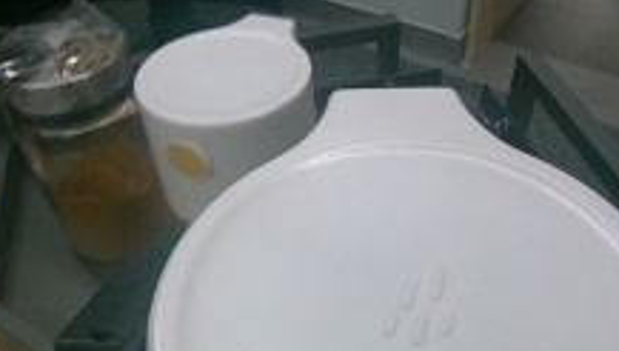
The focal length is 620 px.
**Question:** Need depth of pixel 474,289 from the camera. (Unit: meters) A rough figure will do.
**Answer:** 0.08

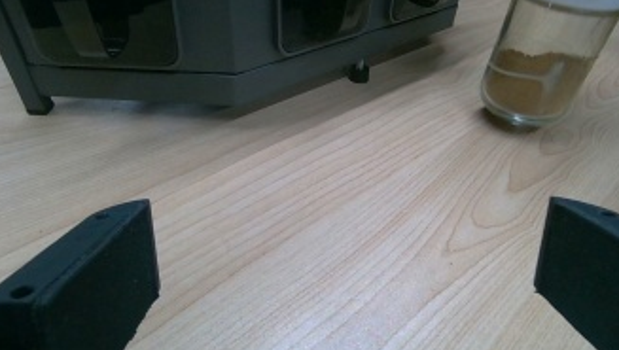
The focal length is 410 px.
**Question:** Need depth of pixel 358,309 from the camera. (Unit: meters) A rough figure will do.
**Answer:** 0.16

